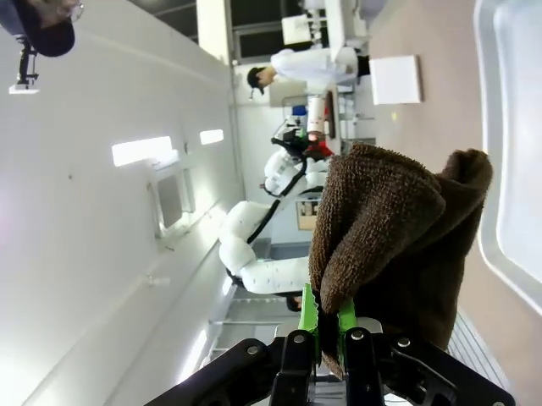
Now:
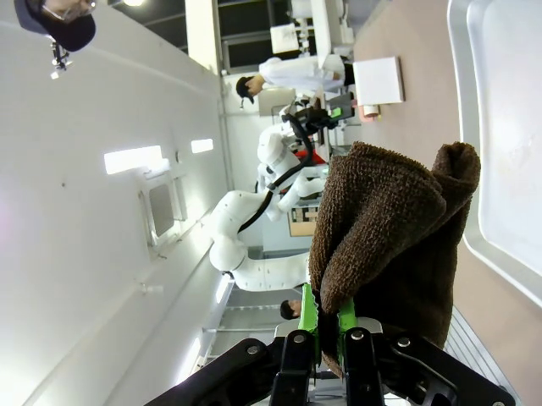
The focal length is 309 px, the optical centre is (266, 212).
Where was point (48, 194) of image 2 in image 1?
[55, 185]
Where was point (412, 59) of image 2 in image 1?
[431, 59]
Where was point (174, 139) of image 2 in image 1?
[184, 131]
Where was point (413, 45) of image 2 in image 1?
[434, 43]
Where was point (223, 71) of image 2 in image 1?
[234, 61]
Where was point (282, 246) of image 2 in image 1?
[291, 239]
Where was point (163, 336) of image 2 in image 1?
[169, 327]
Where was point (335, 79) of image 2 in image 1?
[348, 72]
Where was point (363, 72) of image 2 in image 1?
[380, 70]
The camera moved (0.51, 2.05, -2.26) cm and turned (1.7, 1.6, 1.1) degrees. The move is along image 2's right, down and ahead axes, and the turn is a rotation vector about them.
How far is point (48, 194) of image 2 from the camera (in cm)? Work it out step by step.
Match in image 1: (55, 185)
Lens distortion: too large to triangulate
Depth: about 161.1 cm
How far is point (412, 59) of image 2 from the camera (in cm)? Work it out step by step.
Match in image 1: (431, 59)
Lens distortion: too large to triangulate
Depth: about 51.9 cm
